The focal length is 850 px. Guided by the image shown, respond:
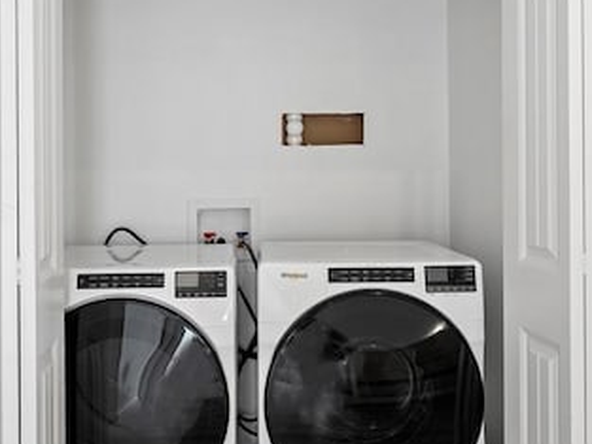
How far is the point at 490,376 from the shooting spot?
297 centimetres

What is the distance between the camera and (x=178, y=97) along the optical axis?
10.3 ft

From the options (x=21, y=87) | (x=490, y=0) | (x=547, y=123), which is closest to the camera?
(x=21, y=87)

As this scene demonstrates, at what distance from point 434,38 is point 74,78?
1349 mm

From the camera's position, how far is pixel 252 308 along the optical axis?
3060 mm

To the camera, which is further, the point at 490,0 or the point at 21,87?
the point at 490,0

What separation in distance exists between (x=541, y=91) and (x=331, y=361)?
889 millimetres

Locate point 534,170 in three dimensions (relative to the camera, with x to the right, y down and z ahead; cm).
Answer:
(59, -13, 222)

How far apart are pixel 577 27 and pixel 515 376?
0.93 meters

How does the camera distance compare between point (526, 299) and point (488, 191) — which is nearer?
point (526, 299)

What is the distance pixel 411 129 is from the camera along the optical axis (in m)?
3.28

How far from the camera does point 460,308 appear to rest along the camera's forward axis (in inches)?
95.6

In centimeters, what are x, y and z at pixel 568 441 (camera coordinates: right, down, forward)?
(62, 50, 202)

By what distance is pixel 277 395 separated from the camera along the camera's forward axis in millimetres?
2374

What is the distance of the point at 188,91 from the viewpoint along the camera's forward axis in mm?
3143

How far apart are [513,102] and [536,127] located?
0.49 feet

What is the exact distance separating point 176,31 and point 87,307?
1.28m

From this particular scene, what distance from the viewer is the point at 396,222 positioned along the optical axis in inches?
129

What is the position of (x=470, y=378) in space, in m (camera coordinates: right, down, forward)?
(0.48, 0.44, 2.43)

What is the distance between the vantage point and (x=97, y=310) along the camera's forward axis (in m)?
2.28

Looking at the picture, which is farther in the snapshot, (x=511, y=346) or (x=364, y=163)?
(x=364, y=163)

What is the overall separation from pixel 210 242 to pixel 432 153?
0.90m

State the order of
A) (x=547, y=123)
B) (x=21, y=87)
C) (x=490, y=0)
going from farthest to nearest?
(x=490, y=0), (x=547, y=123), (x=21, y=87)
